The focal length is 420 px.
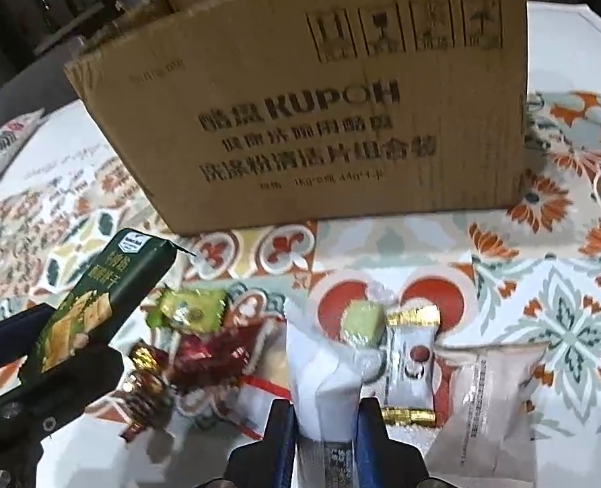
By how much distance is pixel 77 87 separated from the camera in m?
0.197

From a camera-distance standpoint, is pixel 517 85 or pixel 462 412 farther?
pixel 517 85

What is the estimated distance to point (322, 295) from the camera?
227 mm

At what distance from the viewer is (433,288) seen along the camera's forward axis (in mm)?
209

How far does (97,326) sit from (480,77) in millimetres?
187

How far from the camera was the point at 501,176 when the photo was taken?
0.681ft

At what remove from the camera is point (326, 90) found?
18.7 cm

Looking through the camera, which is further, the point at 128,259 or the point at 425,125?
the point at 425,125

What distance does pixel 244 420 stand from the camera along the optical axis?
18.9 cm

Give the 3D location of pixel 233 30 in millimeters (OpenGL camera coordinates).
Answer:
(-30, 96, -167)

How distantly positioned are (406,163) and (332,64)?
0.228 ft

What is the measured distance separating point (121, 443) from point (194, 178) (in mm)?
161

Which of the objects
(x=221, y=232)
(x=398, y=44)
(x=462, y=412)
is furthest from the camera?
(x=221, y=232)

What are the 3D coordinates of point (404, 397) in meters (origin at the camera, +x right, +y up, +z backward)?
(0.046, -0.067, -0.169)

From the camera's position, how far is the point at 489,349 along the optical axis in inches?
5.93

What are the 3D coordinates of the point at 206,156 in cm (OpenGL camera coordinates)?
(-5.3, 5.1, -22.9)

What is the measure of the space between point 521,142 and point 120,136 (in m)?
0.220

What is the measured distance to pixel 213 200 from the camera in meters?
0.259

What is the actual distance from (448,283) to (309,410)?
0.412 feet

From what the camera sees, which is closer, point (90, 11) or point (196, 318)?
point (196, 318)

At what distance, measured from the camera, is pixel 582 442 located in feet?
0.438

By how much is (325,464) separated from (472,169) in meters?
0.170

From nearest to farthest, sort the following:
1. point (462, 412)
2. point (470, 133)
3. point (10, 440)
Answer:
point (10, 440) < point (462, 412) < point (470, 133)
